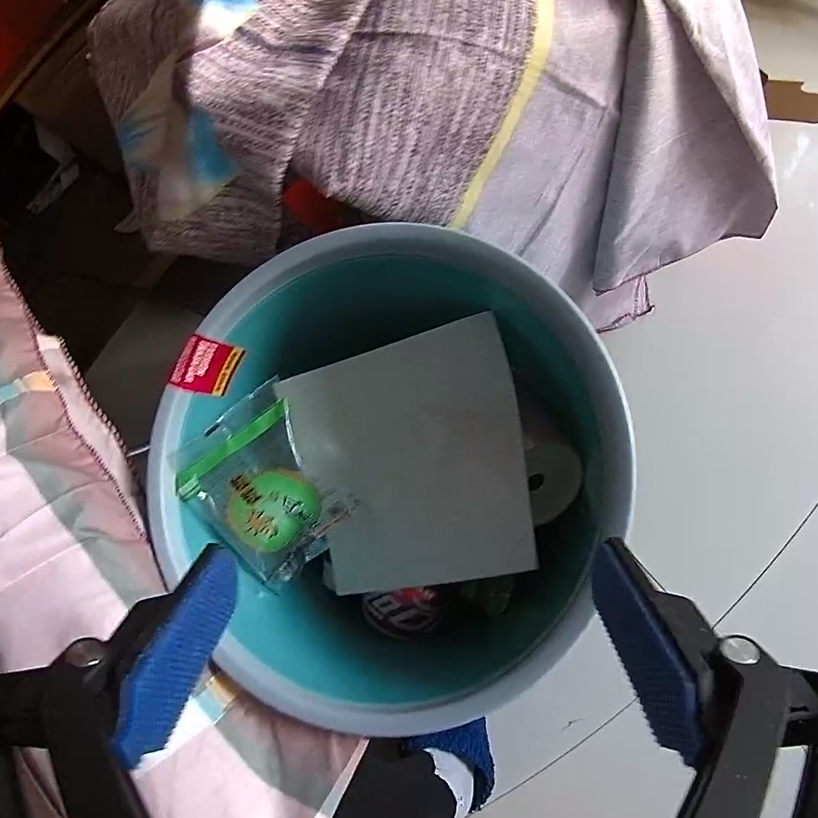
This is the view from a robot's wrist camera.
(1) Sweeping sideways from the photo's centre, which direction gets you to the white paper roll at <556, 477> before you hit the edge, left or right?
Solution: right
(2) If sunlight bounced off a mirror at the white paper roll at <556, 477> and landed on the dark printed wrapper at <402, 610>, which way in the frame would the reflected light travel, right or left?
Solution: left
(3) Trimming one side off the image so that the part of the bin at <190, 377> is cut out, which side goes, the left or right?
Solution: left
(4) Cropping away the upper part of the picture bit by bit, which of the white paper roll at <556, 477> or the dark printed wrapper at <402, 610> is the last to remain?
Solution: the dark printed wrapper
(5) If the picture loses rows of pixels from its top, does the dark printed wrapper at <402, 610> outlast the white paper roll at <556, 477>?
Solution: yes
